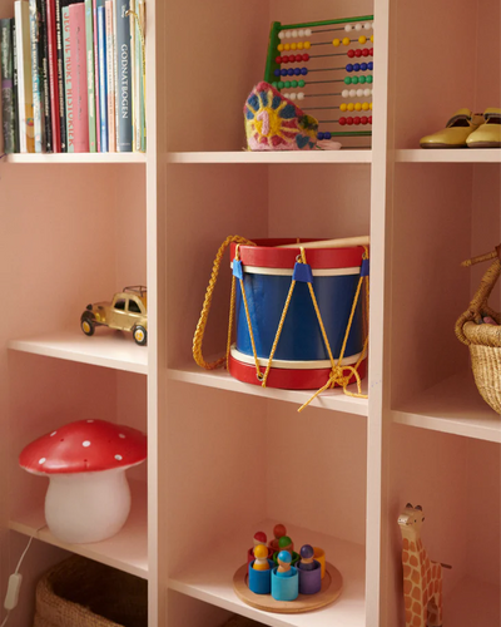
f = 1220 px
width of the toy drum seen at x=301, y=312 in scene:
0.8 ft
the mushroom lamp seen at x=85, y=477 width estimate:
0.7 ft
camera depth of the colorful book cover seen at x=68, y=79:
7.0 ft
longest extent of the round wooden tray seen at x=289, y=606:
0.6 ft
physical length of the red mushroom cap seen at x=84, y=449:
0.7 ft
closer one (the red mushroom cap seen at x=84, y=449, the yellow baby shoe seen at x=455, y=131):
the yellow baby shoe
